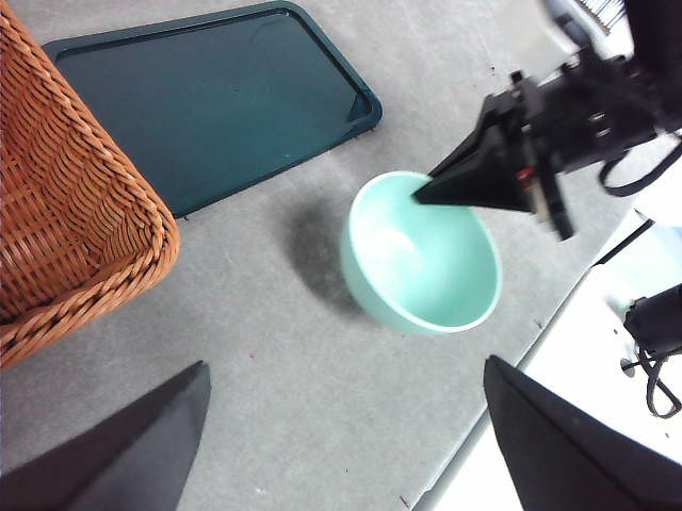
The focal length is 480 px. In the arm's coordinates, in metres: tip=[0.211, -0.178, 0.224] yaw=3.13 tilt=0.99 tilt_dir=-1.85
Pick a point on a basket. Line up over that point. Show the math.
Basket: at (64, 213)
Spot straight below the gripper: (217, 488)
Gap right in the picture ≈ -0.120 m
Gap up in the picture ≈ 0.146 m
Picture right, in the arm's axes = (cos(yaw), sin(yaw)) = (cos(3.13), sin(3.13)) = (-1.000, 0.012)
Picture up, in the arm's axes = (-sin(yaw), cos(yaw)) = (-0.012, -1.000)
Move = gap right × picture right + gap up × picture up = -0.120 × (-1.000, 0.012) + 0.146 × (-0.012, -1.000) = (0.118, -0.147) m
New position = tip + move = (0.211, -0.178) + (0.118, -0.147) = (0.329, -0.325) m
Length of the move = √(0.118² + (-0.147)²) = 0.189 m
Lined up before moving (within 0.02 m)? 0.189 ≥ 0.02, so no
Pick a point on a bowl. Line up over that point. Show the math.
Bowl: at (421, 256)
Spot straight below the gripper: (217, 488)
Gap right in the picture ≈ 0.133 m
Gap up in the picture ≈ 0.174 m
Picture right, in the arm's axes = (cos(yaw), sin(yaw)) = (cos(3.13), sin(3.13)) = (-1.000, 0.012)
Picture up, in the arm's axes = (-sin(yaw), cos(yaw)) = (-0.012, -1.000)
Move = gap right × picture right + gap up × picture up = 0.133 × (-1.000, 0.012) + 0.174 × (-0.012, -1.000) = (-0.135, -0.172) m
New position = tip + move = (0.211, -0.178) + (-0.135, -0.172) = (0.076, -0.350) m
Length of the move = √((-0.135)² + (-0.172)²) = 0.219 m
Lined up before moving (within 0.02 m)? 0.219 ≥ 0.02, so no
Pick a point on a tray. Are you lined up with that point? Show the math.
Tray: at (212, 96)
Spot straight below the gripper: (217, 488)
Gap right in the picture ≈ -0.051 m
Gap up in the picture ≈ 0.292 m
Picture right, in the arm's axes = (cos(yaw), sin(yaw)) = (cos(3.13), sin(3.13)) = (-1.000, 0.012)
Picture up, in the arm's axes = (-sin(yaw), cos(yaw)) = (-0.012, -1.000)
Move = gap right × picture right + gap up × picture up = -0.051 × (-1.000, 0.012) + 0.292 × (-0.012, -1.000) = (0.047, -0.293) m
New position = tip + move = (0.211, -0.178) + (0.047, -0.293) = (0.258, -0.471) m
Length of the move = √(0.047² + (-0.293)²) = 0.297 m
Lined up (within 0.02 m)? 0.297 ≥ 0.02, so no
